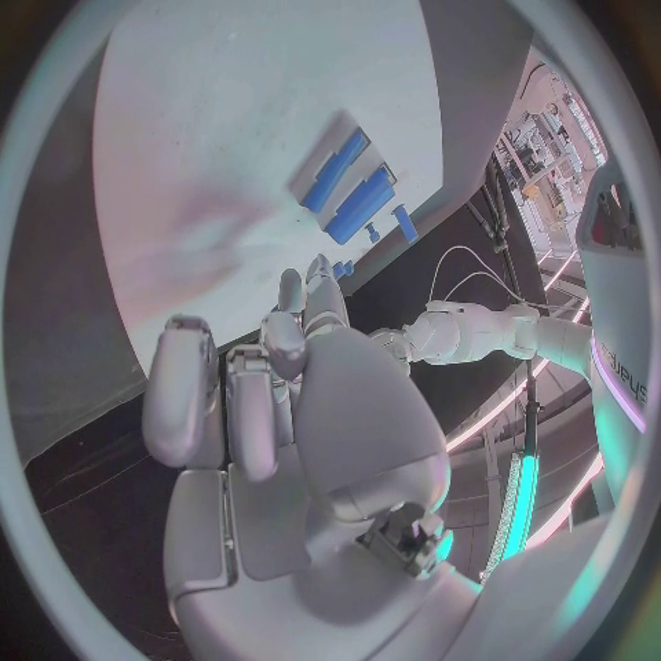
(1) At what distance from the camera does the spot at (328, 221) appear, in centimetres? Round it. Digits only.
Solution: 14
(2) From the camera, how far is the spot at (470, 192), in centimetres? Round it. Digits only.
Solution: 40
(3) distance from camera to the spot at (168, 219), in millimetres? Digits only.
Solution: 70
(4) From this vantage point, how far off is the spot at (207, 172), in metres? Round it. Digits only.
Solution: 0.07
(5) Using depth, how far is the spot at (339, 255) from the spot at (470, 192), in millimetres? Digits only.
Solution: 508
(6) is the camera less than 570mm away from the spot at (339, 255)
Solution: Yep.
